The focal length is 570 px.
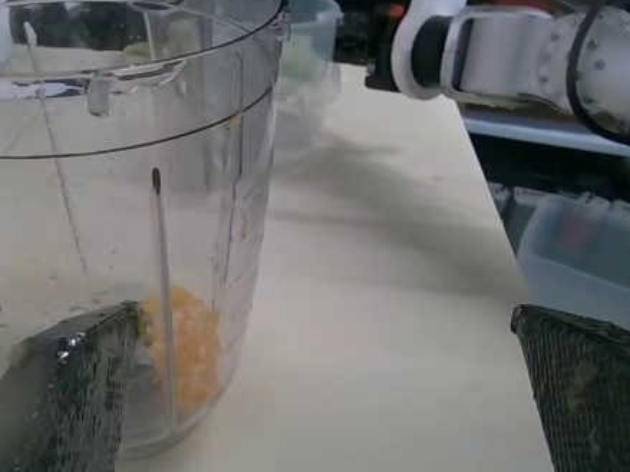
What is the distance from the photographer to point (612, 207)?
3.779 ft

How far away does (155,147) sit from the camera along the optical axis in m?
0.125

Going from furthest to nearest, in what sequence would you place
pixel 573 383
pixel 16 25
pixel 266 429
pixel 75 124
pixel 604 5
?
pixel 604 5
pixel 266 429
pixel 16 25
pixel 75 124
pixel 573 383

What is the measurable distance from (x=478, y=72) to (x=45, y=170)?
321 millimetres

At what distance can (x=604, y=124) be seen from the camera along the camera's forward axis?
338mm

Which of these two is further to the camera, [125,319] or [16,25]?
[16,25]

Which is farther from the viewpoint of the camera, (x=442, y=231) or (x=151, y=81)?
(x=442, y=231)

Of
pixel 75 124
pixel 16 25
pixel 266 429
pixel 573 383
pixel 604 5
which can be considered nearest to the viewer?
pixel 573 383

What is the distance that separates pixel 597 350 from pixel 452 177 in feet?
1.298

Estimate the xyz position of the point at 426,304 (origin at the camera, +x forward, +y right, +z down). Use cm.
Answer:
(33.4, 6.5, 4.1)

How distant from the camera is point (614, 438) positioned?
2.86 inches

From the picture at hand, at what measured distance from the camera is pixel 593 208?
1.133m

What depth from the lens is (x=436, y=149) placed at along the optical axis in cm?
50.0

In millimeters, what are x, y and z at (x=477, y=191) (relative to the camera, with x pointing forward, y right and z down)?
(448, 124, -34)

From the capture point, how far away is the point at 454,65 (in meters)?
0.387

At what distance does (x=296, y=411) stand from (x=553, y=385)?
18.9 cm

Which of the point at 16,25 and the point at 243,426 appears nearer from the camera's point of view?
the point at 16,25

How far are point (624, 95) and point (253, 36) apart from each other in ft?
0.848

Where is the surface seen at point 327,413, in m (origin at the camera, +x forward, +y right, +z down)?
(0.262, 0.006, 0.084)

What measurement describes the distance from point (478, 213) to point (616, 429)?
0.362 meters

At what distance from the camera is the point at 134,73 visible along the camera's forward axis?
0.113 meters

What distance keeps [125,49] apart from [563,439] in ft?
0.656

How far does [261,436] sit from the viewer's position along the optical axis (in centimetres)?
24.9
